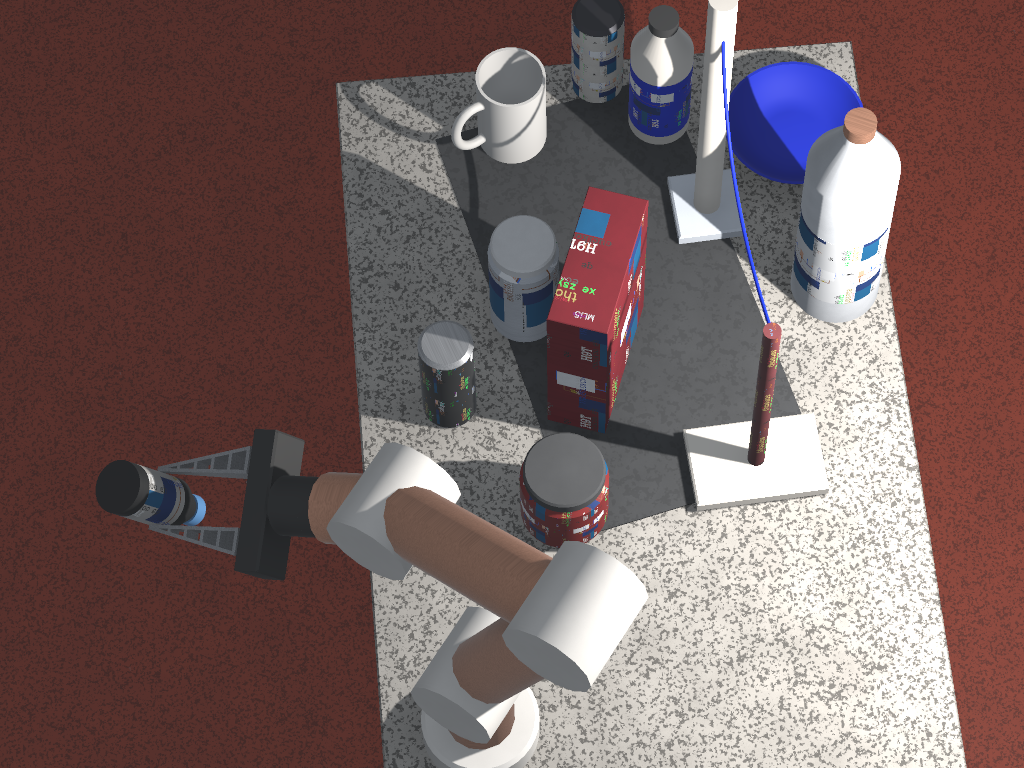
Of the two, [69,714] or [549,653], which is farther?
[69,714]

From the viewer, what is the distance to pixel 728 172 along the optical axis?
3161 mm

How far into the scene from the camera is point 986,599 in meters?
3.709

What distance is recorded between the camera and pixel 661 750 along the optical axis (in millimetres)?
2903

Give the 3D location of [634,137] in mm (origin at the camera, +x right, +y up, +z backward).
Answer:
(126, 253, -3199)

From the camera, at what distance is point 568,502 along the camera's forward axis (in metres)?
2.912

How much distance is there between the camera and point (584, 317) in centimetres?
286.6

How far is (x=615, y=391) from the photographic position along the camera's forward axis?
304.7cm

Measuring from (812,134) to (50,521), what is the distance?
3.689 ft

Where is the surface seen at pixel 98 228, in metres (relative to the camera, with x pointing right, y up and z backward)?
(-0.525, 0.197, -3.955)

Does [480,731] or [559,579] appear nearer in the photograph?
[559,579]

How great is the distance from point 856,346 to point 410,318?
1.458 feet

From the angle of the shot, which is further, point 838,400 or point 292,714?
point 292,714

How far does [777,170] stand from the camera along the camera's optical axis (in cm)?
317.3

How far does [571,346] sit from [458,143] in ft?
1.097

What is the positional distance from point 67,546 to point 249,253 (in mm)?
451

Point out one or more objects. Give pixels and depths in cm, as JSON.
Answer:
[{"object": "bowl", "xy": [786, 116], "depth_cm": 320.5}]

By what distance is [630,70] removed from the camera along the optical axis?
3.117 metres
